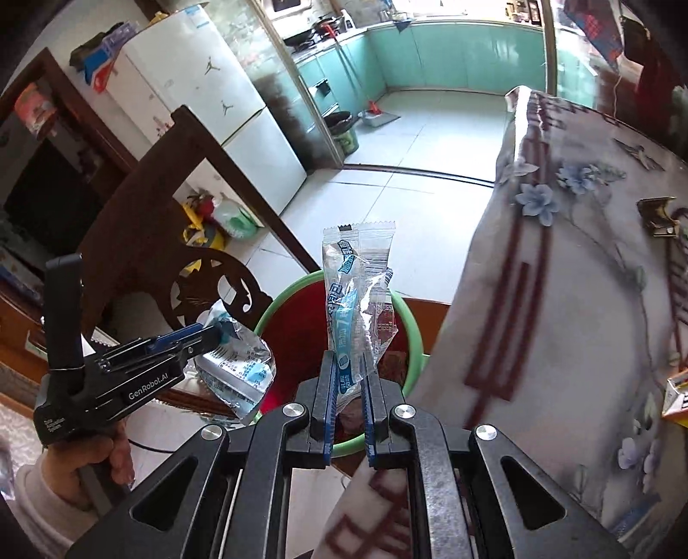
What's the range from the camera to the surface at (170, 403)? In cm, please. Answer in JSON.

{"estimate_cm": 32.3}

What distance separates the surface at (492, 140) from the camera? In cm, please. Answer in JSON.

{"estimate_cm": 129.5}

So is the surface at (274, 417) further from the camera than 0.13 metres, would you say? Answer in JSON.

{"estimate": false}

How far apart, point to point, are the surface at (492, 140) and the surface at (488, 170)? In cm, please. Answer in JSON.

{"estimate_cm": 35.8}

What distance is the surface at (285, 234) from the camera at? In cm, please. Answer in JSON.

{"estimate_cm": 46.6}

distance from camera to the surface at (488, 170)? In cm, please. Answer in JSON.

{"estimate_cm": 118.8}

